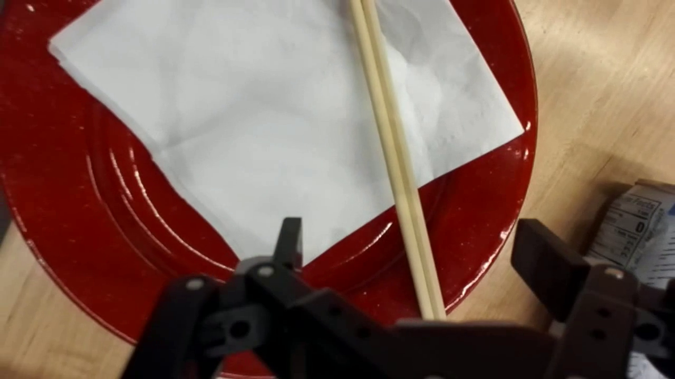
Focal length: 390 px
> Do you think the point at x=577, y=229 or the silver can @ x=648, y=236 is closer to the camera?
the silver can @ x=648, y=236
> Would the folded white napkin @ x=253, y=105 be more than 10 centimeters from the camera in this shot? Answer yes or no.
yes
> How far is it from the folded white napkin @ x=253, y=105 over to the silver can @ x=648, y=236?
20.5 centimeters
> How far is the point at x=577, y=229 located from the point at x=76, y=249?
27.6 centimeters
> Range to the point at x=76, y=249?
19.0 centimeters
